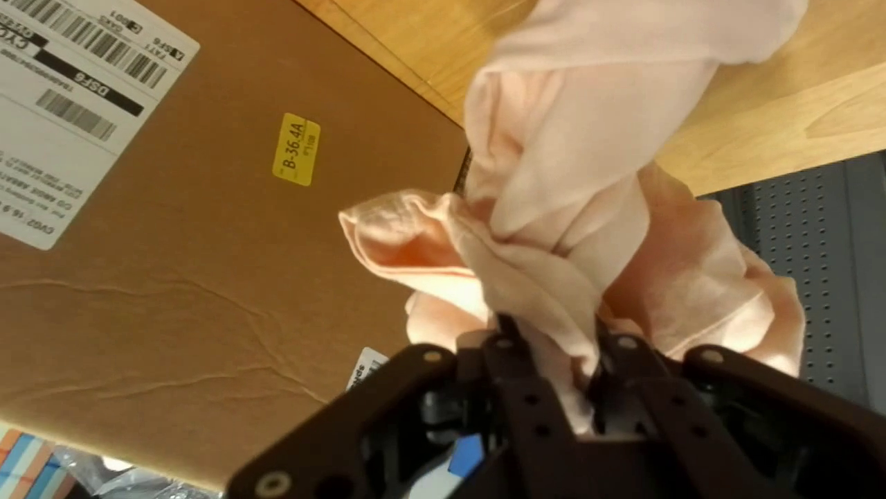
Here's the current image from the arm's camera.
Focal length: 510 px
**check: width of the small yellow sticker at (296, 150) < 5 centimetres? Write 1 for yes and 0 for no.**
1

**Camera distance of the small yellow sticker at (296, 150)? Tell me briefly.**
Looks like 34.2 centimetres.

